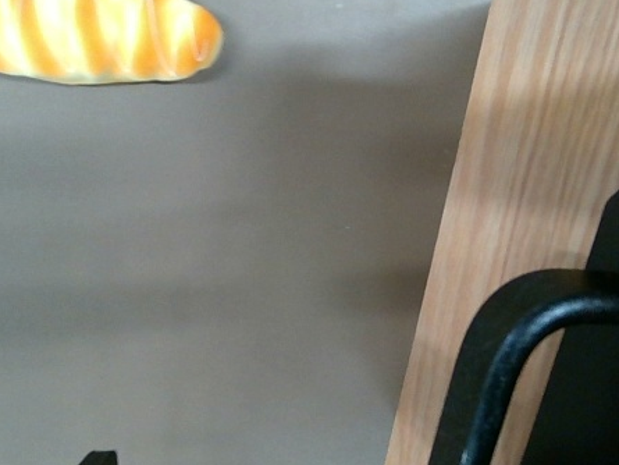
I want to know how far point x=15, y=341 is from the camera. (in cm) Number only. 35.5
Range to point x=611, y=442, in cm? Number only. 11.9
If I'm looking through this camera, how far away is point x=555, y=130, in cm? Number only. 15.9
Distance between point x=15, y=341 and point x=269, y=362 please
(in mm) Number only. 171
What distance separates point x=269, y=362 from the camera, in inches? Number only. 15.5
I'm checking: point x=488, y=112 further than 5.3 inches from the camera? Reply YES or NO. YES
